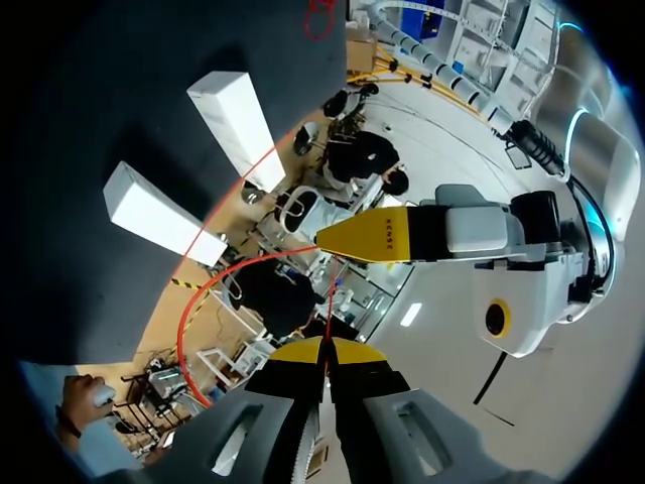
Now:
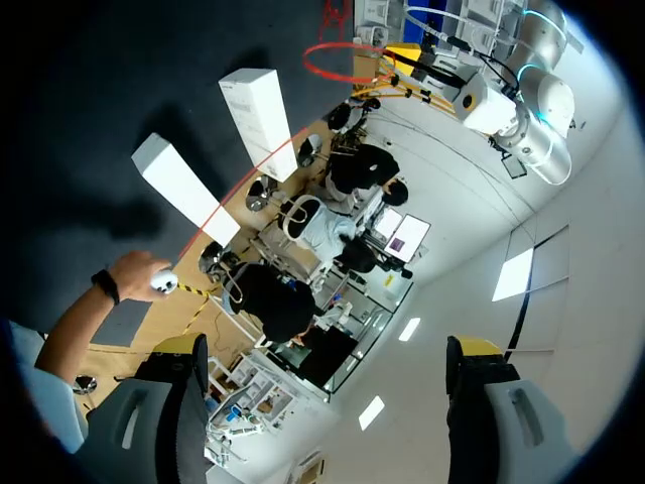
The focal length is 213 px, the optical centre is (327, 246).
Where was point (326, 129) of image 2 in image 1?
[322, 117]
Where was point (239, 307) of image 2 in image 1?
[239, 302]
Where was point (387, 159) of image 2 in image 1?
[386, 148]
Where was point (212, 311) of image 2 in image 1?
[213, 304]
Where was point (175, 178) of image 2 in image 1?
[148, 215]
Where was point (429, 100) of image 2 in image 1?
[430, 85]
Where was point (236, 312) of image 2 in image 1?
[236, 307]
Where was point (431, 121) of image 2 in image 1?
[432, 106]
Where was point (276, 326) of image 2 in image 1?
[276, 320]
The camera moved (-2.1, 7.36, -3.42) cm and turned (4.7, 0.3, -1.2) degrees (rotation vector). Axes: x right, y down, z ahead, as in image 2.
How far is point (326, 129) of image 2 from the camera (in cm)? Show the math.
Same point in image 1: (322, 117)
Lens distortion: too large to triangulate
Depth ≈ 200.0 cm
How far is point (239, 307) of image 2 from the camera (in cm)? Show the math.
Same point in image 1: (239, 302)
Lens distortion: too large to triangulate
Depth ≈ 137.2 cm
